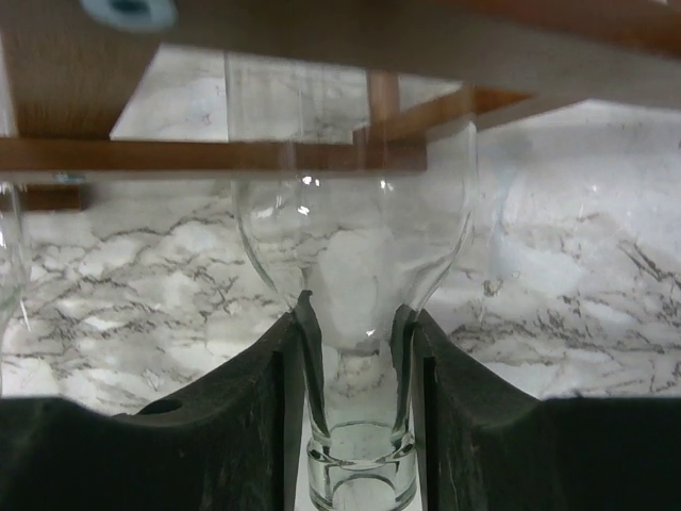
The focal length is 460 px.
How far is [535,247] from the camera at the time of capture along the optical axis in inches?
6.91

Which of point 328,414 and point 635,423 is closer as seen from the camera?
point 635,423

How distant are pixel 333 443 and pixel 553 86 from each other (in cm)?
10.3

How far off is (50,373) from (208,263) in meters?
0.10

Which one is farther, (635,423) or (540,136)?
(540,136)

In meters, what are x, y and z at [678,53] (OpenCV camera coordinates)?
(0.052, -0.031, 0.066)

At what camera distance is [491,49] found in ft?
0.19

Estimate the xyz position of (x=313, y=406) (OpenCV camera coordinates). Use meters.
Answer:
(-0.007, 0.041, 0.127)

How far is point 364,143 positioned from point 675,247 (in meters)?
0.12

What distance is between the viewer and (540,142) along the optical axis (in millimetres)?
173

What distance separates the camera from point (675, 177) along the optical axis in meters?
0.16

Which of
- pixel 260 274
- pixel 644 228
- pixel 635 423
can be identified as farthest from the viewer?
pixel 260 274

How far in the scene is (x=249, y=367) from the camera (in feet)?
0.32

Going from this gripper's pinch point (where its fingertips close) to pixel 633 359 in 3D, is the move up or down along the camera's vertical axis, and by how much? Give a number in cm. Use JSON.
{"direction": "down", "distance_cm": 2.0}

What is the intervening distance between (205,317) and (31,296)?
0.10 metres

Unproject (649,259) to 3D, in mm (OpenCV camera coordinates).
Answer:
(117, 1, 165)

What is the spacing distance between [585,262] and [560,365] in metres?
0.04

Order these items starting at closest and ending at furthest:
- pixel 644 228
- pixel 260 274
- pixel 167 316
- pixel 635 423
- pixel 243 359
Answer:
pixel 635 423 → pixel 243 359 → pixel 644 228 → pixel 260 274 → pixel 167 316

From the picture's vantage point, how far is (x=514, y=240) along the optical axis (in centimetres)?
17.7

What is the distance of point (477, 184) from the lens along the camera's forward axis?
0.591 ft

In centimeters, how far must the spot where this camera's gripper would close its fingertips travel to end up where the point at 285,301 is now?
6.0

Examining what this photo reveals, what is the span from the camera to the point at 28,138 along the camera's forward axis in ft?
0.38

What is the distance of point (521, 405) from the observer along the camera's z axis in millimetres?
70

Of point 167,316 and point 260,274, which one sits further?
point 167,316

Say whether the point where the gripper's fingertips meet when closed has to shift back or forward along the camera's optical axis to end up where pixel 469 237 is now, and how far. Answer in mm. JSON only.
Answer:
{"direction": "forward", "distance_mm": 33}

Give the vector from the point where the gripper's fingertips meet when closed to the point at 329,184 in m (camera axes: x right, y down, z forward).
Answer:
(-0.011, -0.043, 0.004)

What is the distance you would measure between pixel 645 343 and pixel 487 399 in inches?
5.19
